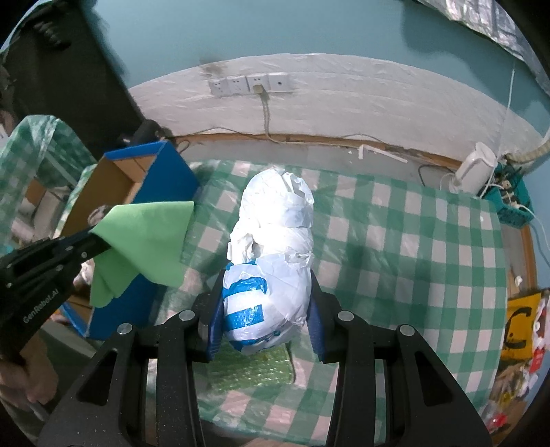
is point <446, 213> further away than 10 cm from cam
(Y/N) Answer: Y
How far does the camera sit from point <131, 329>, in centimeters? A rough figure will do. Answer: 6
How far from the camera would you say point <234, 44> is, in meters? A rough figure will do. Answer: 0.54
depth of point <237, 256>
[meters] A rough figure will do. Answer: 0.10
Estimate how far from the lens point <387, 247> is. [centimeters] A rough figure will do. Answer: 27
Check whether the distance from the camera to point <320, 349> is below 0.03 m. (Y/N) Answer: N
